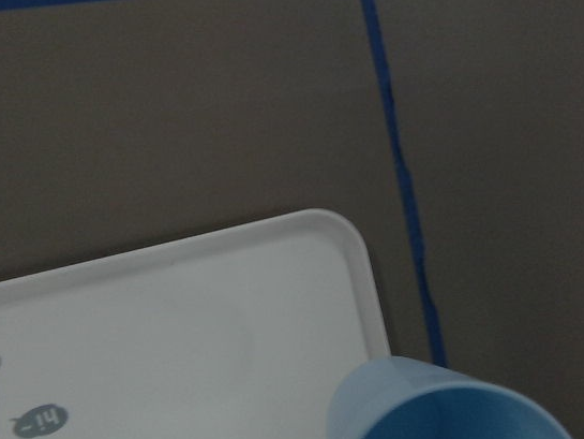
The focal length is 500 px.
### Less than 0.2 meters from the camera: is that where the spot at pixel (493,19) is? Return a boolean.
false

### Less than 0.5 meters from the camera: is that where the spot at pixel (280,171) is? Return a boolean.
true

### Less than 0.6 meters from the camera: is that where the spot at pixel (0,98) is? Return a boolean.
true

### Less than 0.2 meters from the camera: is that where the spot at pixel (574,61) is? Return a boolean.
false

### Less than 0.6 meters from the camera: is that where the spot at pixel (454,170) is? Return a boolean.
true

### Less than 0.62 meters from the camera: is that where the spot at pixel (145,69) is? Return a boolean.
true

